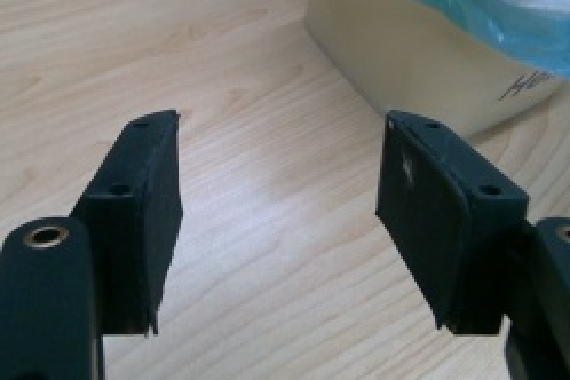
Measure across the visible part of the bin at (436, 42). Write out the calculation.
Physical size ≈ 14.5 cm
Opposite edges: (309, 0), (507, 118)
Size in the image = √((507 − 309)² + (118 − 0)²) = 230 px
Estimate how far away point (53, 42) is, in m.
0.32
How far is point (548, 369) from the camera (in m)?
0.06
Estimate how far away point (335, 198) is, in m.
0.27
